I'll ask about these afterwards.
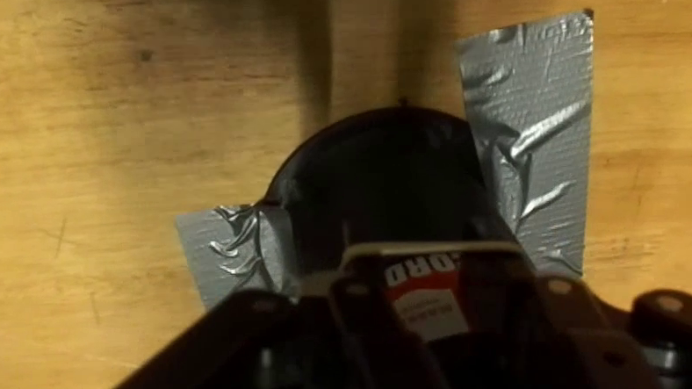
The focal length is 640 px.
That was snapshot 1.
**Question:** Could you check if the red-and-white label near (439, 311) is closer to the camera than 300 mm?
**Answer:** yep

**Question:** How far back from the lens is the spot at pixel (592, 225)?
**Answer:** about 286 mm

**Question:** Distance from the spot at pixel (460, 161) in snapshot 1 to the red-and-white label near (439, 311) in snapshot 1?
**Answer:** about 107 mm

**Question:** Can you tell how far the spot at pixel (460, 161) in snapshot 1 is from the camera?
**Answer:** about 236 mm

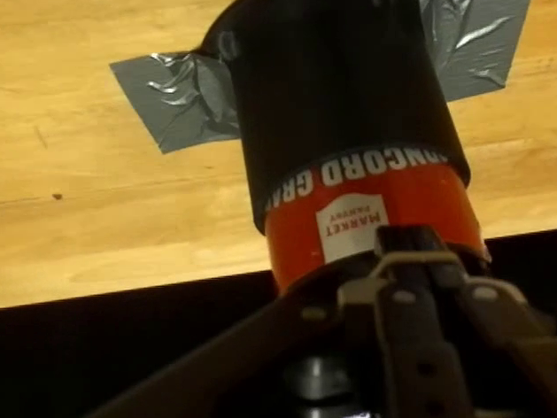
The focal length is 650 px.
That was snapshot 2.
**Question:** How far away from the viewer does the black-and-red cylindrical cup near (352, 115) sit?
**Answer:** about 207 mm

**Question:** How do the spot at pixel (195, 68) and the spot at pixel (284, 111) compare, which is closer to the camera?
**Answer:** the spot at pixel (284, 111)

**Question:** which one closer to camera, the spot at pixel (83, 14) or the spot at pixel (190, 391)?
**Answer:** the spot at pixel (190, 391)

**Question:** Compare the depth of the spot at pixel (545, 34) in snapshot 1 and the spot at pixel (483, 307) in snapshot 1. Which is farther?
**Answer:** the spot at pixel (545, 34) in snapshot 1

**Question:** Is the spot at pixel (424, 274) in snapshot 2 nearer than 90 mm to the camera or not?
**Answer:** nope

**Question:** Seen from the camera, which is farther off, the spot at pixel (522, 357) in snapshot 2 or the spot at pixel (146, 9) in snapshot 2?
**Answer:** the spot at pixel (146, 9) in snapshot 2

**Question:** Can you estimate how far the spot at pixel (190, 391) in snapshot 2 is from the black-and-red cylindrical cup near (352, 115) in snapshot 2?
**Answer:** about 128 mm

